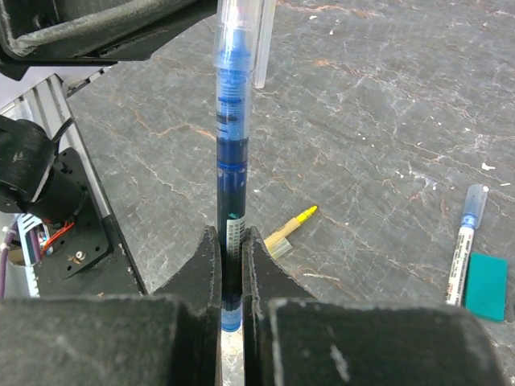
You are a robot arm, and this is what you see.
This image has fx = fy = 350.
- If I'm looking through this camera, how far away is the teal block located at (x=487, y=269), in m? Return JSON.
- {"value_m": 0.278}
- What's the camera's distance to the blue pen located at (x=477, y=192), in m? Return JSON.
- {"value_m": 0.312}
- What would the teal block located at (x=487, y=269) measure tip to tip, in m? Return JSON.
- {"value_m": 0.049}
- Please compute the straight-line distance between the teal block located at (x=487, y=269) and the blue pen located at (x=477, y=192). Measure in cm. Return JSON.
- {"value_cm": 7.3}
